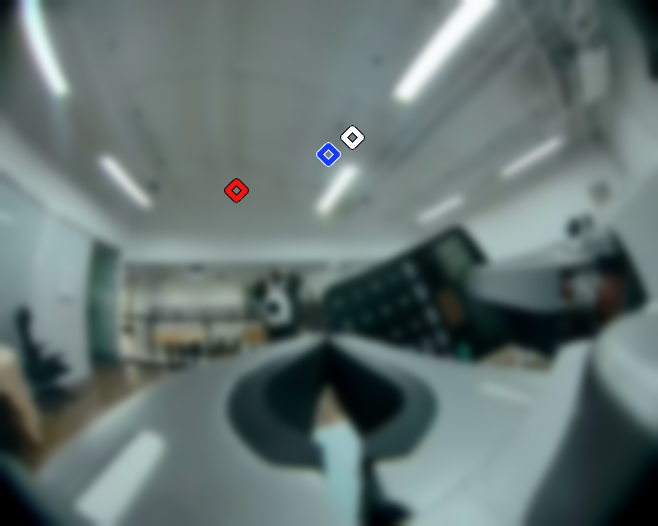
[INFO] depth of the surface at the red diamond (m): 3.13
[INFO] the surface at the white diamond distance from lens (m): 2.23
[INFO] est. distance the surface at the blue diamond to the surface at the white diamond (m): 0.50
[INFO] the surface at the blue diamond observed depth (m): 2.55
